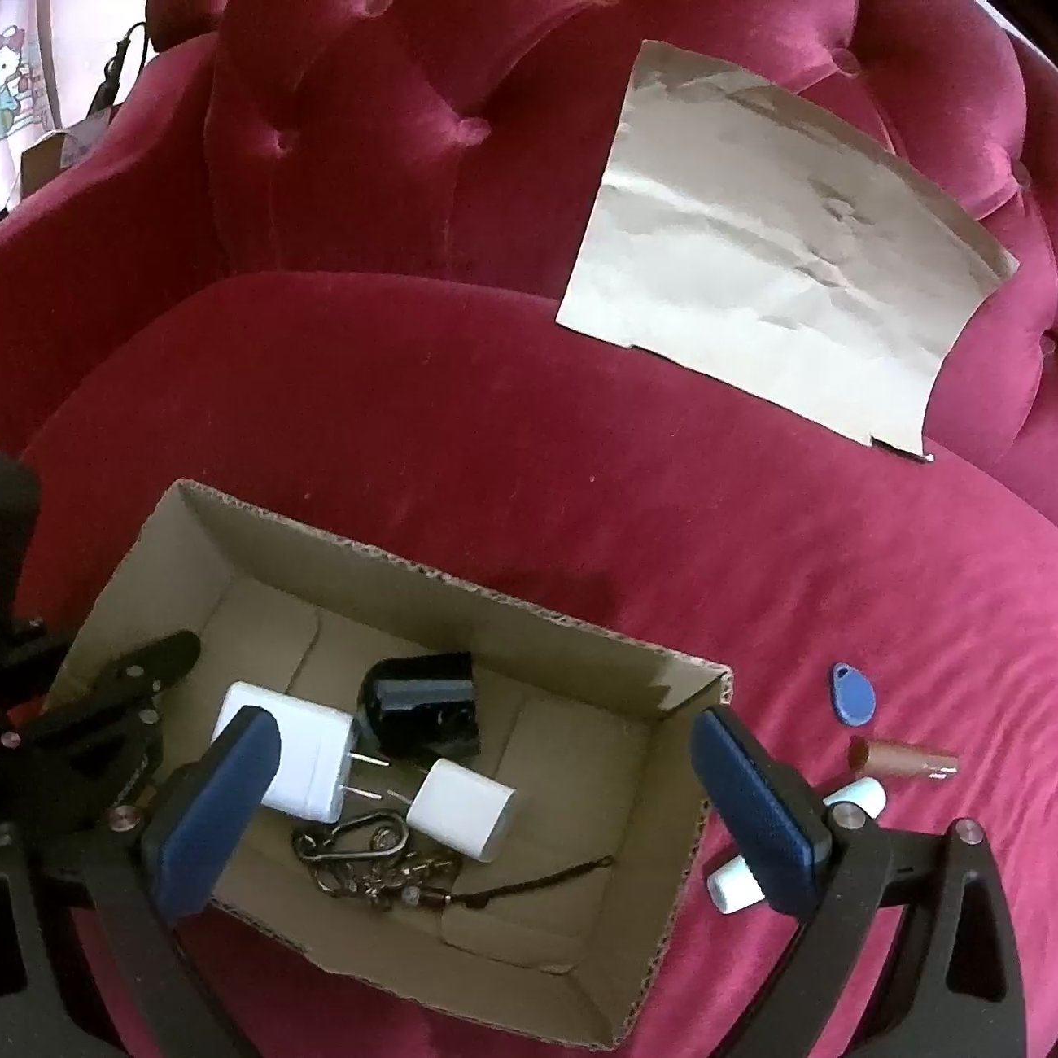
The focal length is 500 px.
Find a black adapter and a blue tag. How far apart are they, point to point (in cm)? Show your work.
Black adapter: at (426, 709), depth ≈ 16.0 cm
Blue tag: at (854, 694), depth ≈ 19.1 cm
Difference across the image ≈ 20.0 cm
Depth difference = 19.1 - 16.0 = 3.1 cm
Total distance = √(difference across the image² + depth difference²) = √(20.0² + 3.1²) = 20.2 cm
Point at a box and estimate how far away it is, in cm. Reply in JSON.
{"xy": [670, 880], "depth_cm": 11.1}
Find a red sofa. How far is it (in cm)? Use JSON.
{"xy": [499, 456], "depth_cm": 26.1}
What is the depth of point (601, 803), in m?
0.175
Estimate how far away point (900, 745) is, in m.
0.169
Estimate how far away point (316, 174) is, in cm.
33.0
